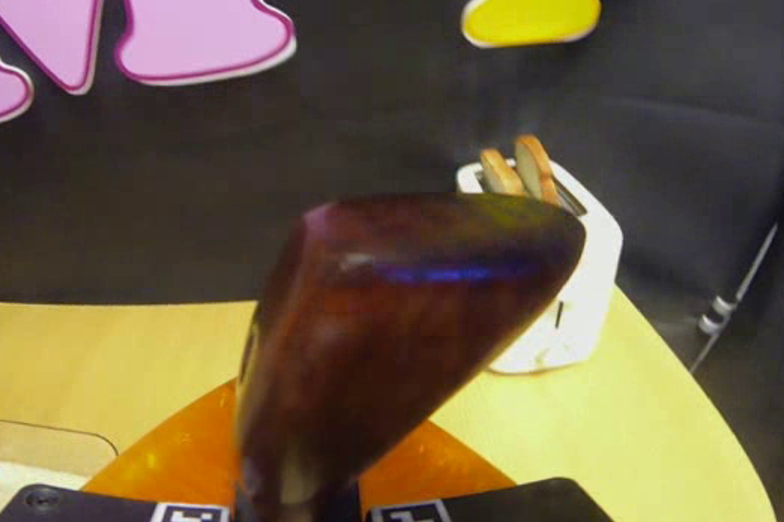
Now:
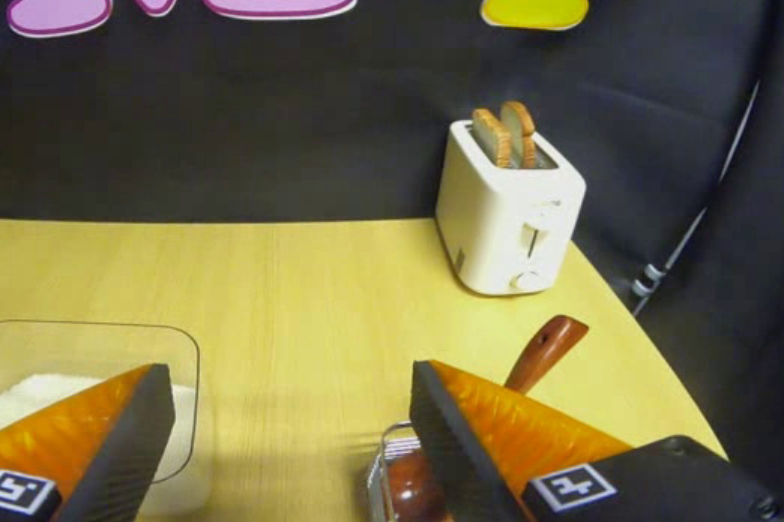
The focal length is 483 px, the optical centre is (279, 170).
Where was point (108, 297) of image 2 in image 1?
[88, 388]
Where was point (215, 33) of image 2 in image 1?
[150, 102]
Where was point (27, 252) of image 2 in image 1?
[19, 337]
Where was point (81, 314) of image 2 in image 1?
[60, 405]
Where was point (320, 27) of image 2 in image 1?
[269, 79]
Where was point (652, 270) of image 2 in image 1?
[721, 304]
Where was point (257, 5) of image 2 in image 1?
[181, 66]
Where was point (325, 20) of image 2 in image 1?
[265, 72]
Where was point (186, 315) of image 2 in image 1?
[167, 403]
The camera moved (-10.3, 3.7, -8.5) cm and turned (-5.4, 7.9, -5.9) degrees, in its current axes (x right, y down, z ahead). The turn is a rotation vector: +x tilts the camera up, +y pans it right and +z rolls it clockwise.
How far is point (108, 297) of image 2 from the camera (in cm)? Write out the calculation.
Match in image 1: (88, 388)
Lens distortion: too large to triangulate
Depth by eye ~ 54.6 cm
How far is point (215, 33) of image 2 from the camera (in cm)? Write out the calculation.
Match in image 1: (150, 102)
Lens distortion: too large to triangulate
Depth by eye ~ 48.7 cm
